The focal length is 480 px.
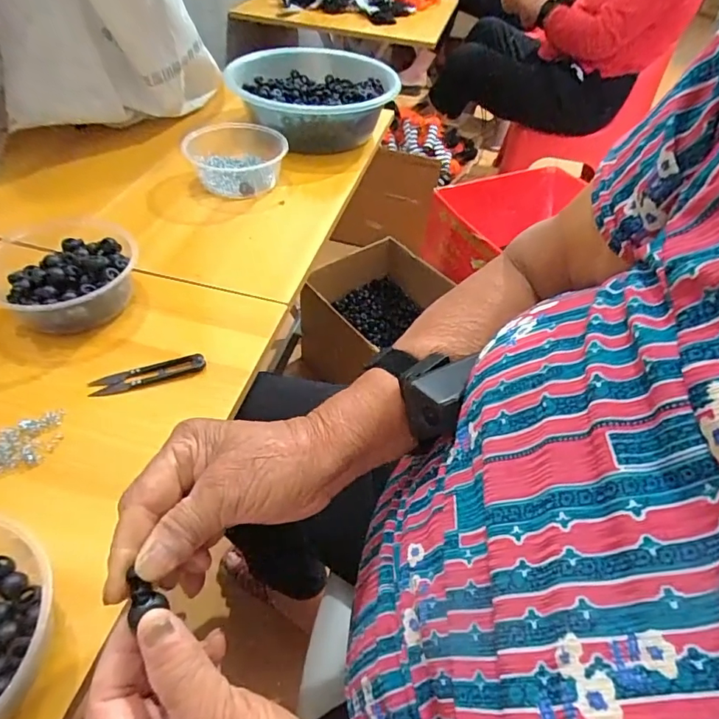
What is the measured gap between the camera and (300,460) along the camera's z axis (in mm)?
257

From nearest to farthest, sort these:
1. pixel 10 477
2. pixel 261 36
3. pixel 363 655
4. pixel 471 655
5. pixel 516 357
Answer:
pixel 471 655, pixel 516 357, pixel 363 655, pixel 10 477, pixel 261 36

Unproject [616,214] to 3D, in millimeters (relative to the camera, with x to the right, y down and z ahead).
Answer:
(124, -70, 230)

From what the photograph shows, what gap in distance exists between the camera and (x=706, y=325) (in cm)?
15.2

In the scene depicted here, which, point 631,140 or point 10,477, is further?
point 10,477

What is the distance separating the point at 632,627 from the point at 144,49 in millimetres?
833

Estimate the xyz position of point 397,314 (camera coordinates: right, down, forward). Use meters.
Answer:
(0.087, -0.104, 1.087)

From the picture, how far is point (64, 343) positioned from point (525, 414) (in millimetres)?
448

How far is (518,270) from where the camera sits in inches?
12.87

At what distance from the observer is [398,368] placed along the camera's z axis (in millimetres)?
297

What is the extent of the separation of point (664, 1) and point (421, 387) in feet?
5.015

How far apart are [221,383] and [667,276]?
0.377 meters

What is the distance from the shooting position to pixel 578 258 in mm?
269

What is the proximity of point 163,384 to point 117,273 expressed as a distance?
0.133 meters

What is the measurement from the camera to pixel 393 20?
1.378 meters

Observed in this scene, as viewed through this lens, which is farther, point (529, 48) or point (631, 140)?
point (529, 48)

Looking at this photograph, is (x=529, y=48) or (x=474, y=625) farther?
(x=529, y=48)

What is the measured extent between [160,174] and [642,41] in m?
1.334

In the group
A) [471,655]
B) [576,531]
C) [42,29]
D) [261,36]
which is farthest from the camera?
[261,36]

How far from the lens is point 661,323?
167mm

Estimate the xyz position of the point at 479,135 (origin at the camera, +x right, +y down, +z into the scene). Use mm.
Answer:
(514, -958, 2031)

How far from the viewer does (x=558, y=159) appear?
1572mm

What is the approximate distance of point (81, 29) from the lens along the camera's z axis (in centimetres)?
62.9
